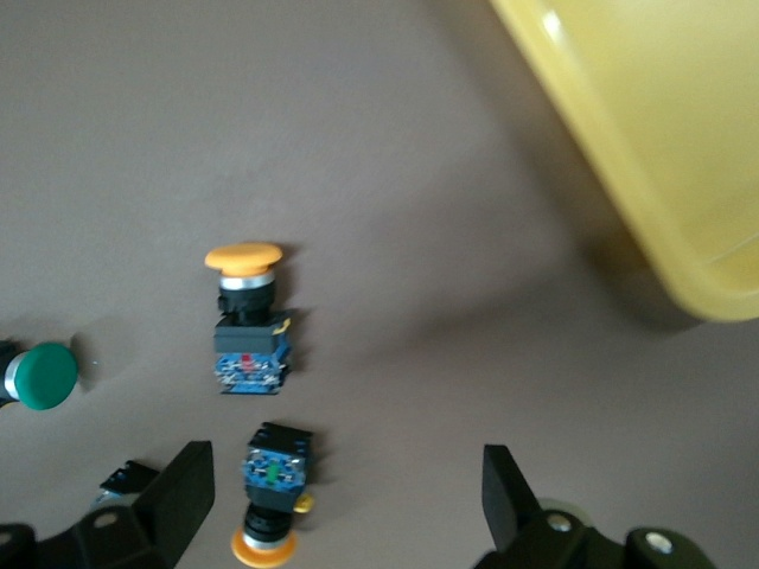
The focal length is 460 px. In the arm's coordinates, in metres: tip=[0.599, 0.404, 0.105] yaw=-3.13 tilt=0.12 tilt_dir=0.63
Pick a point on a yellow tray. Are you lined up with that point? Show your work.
Yellow tray: pixel (652, 82)
Where the gripper would land: (380, 353)
Error right in the image ≈ 0.139 m
Error up in the image ≈ 0.146 m
Image right, in the arm's axes = (cos(yaw), sin(yaw)) = (cos(-3.13), sin(-3.13)) = (-1.000, -0.012)
Image up, in the arm's axes = (-sin(yaw), cos(yaw)) = (0.012, -1.000)
Move = error right × image right + error up × image up = 0.139 × (-1.000, -0.012) + 0.146 × (0.012, -1.000) = (-0.137, -0.148) m
Target = tip + move = (0.599, 0.404) + (-0.137, -0.148) = (0.462, 0.256) m
Length of the move = √((-0.137)² + (-0.148)²) = 0.202 m
Lined up (within 0.02 m)? 0.202 ≥ 0.02, so no
